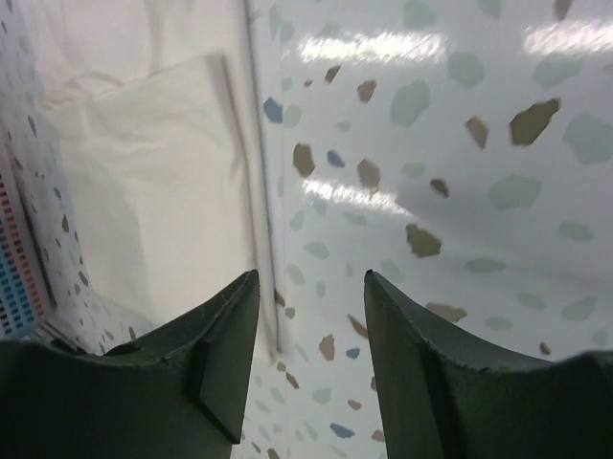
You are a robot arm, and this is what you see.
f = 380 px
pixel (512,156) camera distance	0.150m.
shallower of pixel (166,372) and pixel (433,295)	Pixel (166,372).
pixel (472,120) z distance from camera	0.154m.
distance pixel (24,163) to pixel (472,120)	0.494m.
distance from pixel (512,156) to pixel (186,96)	0.199m.
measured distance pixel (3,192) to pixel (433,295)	0.506m.
